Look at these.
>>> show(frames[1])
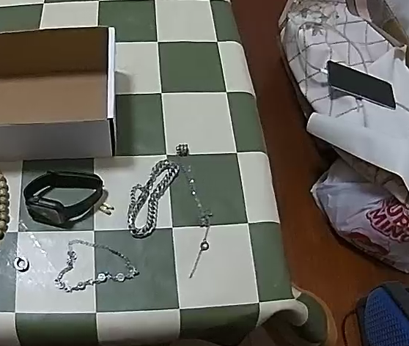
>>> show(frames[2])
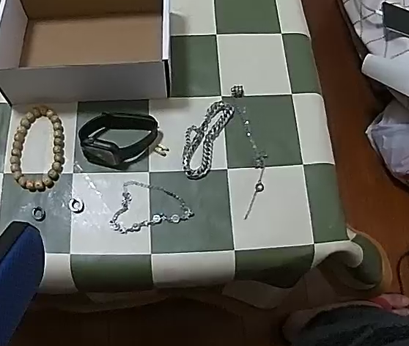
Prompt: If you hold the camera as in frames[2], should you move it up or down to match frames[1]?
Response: up

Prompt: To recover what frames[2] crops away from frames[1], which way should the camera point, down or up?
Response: up

